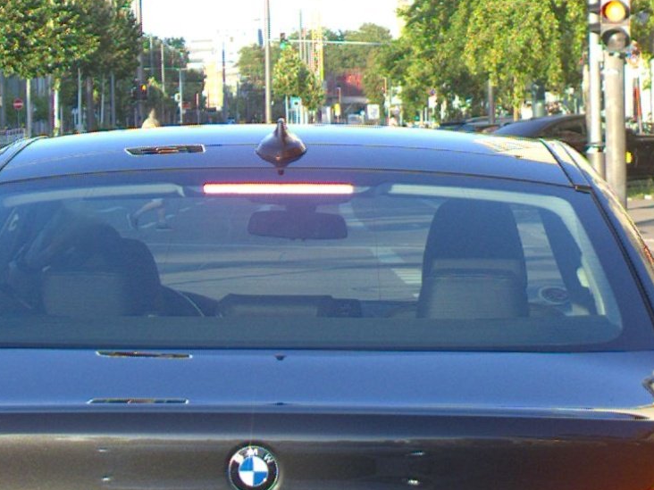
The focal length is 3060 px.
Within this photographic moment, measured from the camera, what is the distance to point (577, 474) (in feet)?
15.1

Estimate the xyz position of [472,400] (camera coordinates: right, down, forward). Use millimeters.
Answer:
(222, 236, 4700)

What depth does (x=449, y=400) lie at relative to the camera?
185 inches

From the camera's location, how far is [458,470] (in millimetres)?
4600

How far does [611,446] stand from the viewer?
468 cm

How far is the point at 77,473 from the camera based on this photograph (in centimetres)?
455

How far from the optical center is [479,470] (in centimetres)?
454

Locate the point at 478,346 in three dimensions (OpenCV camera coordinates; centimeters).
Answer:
(25, 17, 517)

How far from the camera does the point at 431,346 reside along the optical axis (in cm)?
518

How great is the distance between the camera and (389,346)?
16.8 ft

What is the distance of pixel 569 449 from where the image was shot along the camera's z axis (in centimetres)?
452
